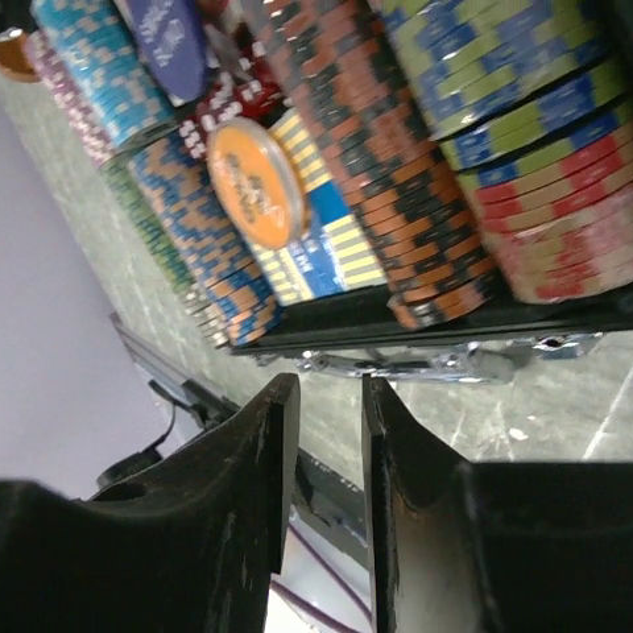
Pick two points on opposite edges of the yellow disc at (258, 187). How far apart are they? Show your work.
Actual size ≈ 4.9 cm
Opposite edges: (220, 124), (291, 241)
Size in the image = √((291 - 220)² + (241 - 124)²) = 137 px
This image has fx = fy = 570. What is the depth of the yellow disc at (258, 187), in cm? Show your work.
Depth = focal length · actual size / size in the image = 570 · 4.9 / 137 = 20.4 cm
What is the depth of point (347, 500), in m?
0.434
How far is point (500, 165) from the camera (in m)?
0.112
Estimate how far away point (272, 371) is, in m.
0.409
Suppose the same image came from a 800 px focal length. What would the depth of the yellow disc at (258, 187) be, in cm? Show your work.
Depth = focal length · actual size / size in the image = 800 · 4.9 / 137 = 28.6 cm
